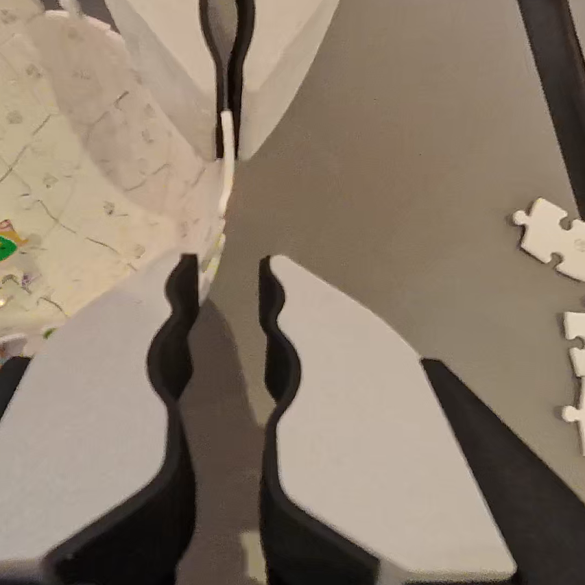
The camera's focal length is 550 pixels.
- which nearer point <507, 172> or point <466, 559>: point <466, 559>
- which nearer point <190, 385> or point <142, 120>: point <142, 120>
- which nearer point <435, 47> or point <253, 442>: point <253, 442>
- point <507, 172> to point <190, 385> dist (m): 0.161
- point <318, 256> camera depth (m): 0.227
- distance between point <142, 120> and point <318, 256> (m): 0.088
